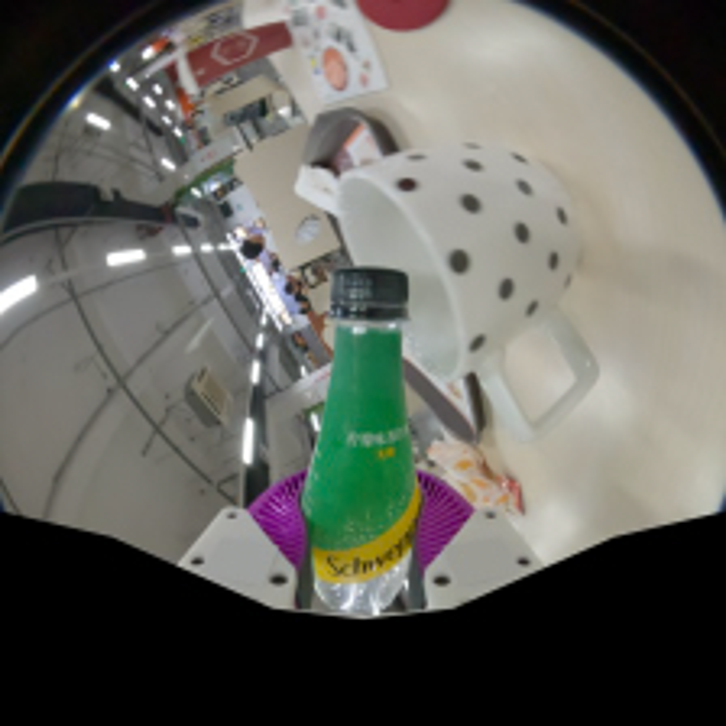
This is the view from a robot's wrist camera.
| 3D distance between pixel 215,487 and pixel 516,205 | 503 centimetres |
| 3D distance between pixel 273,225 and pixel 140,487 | 379 centimetres |
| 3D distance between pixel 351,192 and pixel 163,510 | 422 centimetres |
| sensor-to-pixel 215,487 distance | 386 centimetres |
